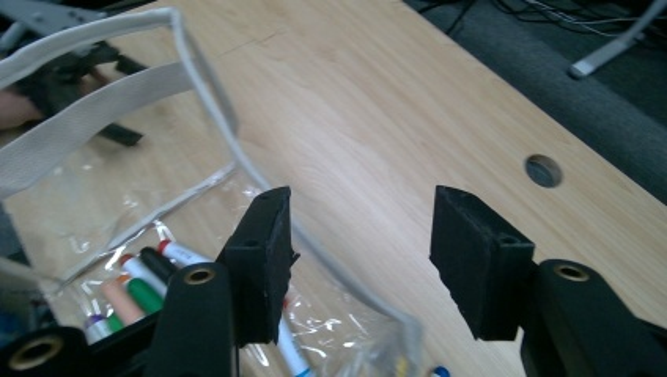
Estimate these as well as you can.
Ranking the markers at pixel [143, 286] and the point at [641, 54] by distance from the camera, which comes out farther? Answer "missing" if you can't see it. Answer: point at [641, 54]
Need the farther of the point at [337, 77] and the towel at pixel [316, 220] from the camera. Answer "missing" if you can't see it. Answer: missing
